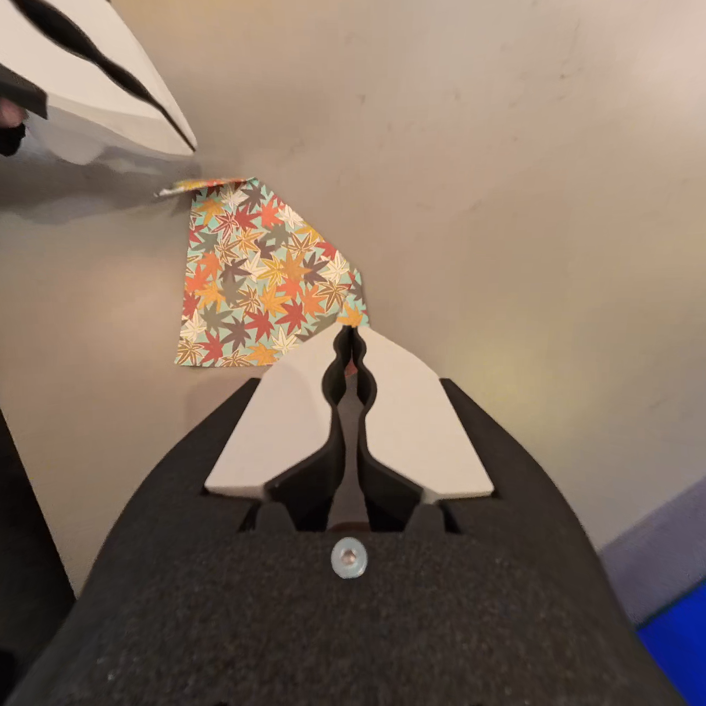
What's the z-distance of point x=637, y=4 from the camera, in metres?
0.179m from the camera.

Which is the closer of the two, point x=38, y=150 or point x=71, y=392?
Point x=71, y=392 is closer to the camera.

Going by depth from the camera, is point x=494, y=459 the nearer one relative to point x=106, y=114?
Yes.

